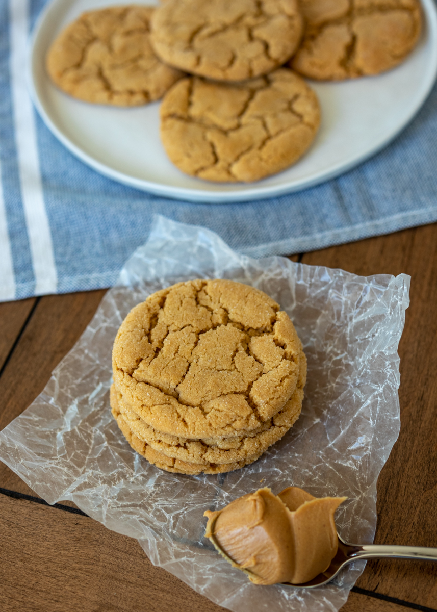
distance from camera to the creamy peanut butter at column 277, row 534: 11.9 inches
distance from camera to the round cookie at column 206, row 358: 13.4 inches
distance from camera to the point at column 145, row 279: 16.0 inches
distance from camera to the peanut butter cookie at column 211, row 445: 13.0 inches
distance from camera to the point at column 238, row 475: 13.4 inches
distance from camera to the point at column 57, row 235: 17.2 inches
